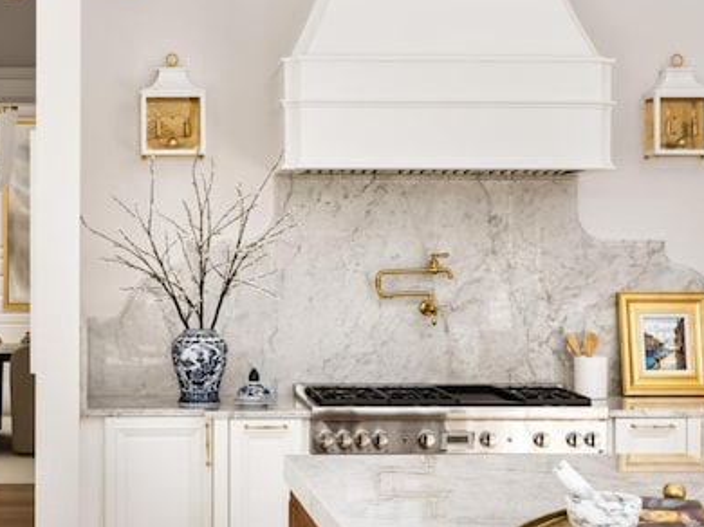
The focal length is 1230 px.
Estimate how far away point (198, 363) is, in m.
4.801
